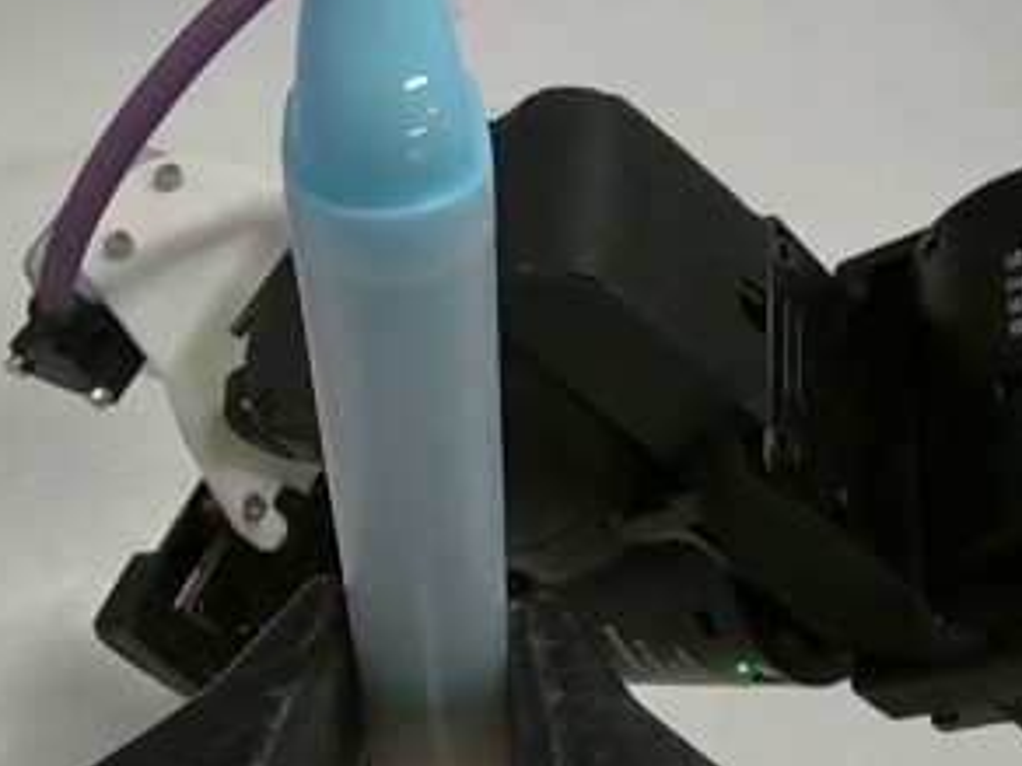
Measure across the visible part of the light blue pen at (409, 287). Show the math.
Real span ≈ 1.4 cm
Edge pixels: (303, 292), (496, 284)
Apparent span = √((496 − 303)² + (292 − 284)²) = 193 px
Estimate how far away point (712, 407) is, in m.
0.194
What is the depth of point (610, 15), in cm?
58.9
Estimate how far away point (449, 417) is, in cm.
10.2
